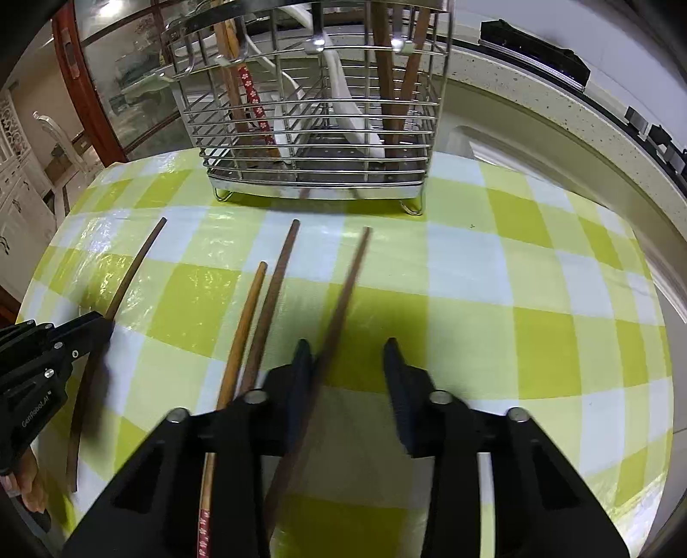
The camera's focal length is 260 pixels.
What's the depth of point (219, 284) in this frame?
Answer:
0.153 m
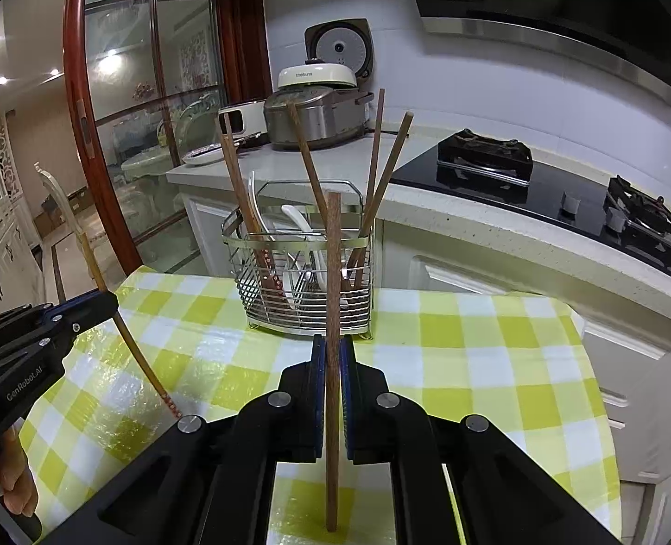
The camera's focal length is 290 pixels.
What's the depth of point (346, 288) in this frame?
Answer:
0.288 m
